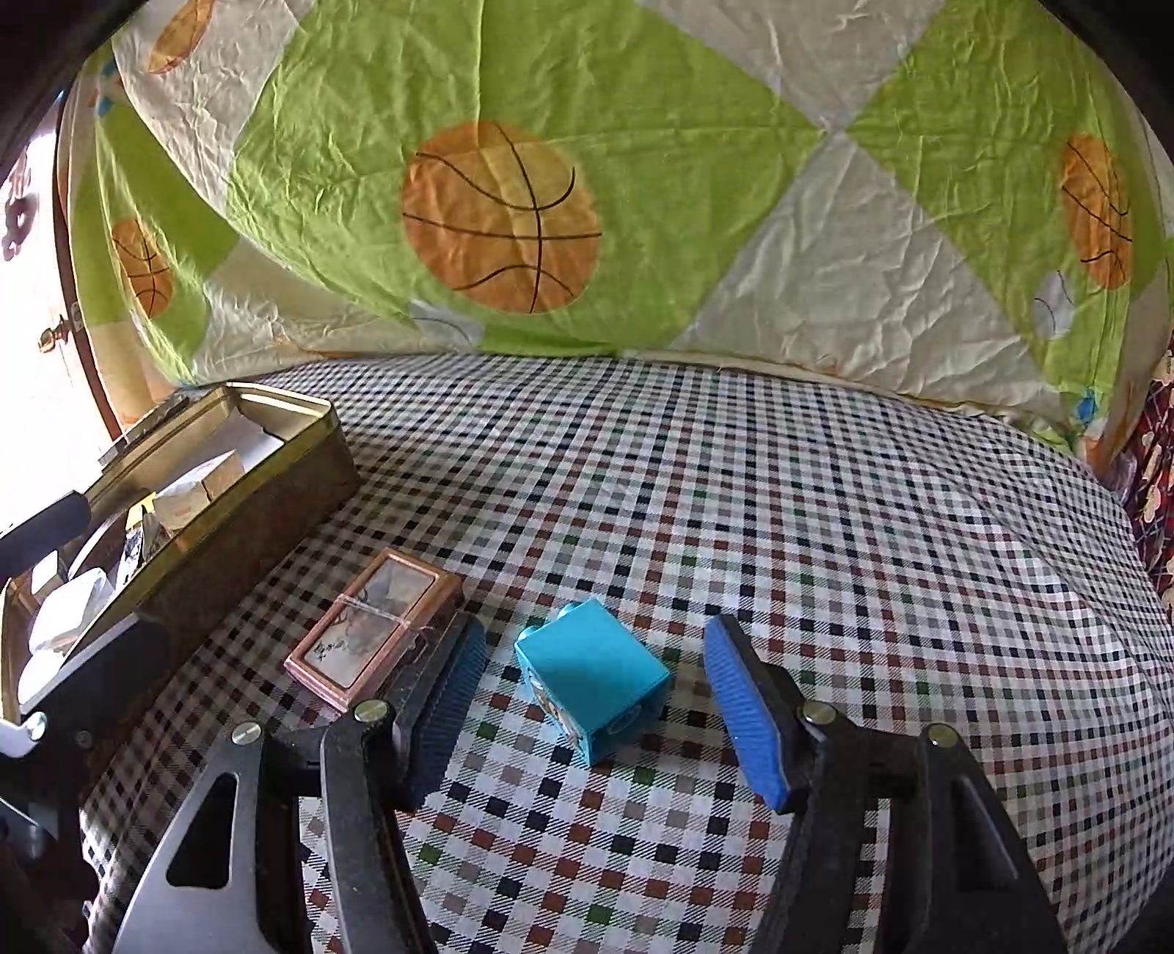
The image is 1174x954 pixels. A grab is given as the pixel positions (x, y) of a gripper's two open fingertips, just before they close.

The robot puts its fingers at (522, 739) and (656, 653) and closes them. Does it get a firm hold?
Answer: Yes

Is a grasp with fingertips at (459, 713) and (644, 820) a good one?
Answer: No

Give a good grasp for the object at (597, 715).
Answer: [[504, 655], [685, 738]]

